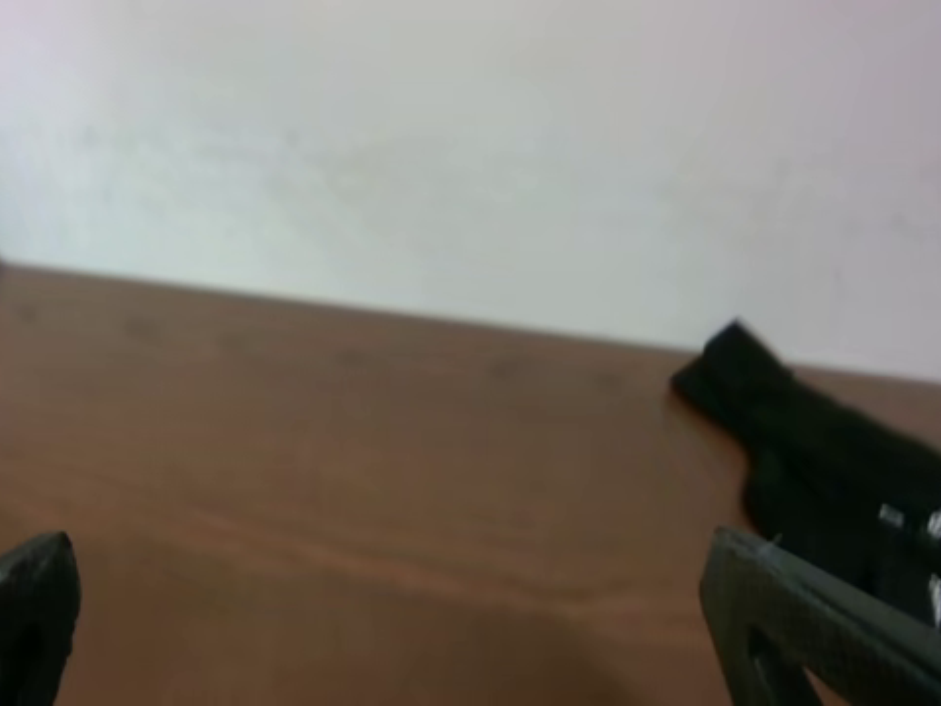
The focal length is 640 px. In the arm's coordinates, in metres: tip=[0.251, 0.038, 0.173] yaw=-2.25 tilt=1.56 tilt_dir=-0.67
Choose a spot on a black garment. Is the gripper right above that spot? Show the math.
Black garment: pixel (892, 512)
Where the gripper would land: below the picture
Gap right in the picture ≈ 0.320 m
Gap up in the picture ≈ 0.244 m
Picture right, in the arm's axes = (cos(yaw), sin(yaw)) = (cos(-2.25), sin(-2.25)) = (-0.628, -0.778)
Picture up, in the arm's axes = (-sin(yaw), cos(yaw)) = (0.778, -0.628)
Move = gap right × picture right + gap up × picture up = 0.320 × (-0.628, -0.778) + 0.244 × (0.778, -0.628) = (-0.011, -0.402) m
New position = tip + move = (0.251, 0.038) + (-0.011, -0.402) = (0.240, -0.364) m
Distance to move = √((-0.011)² + (-0.402)²) = 0.402 m
Lined up (within 0.02 m)? 0.402 ≥ 0.02, so no
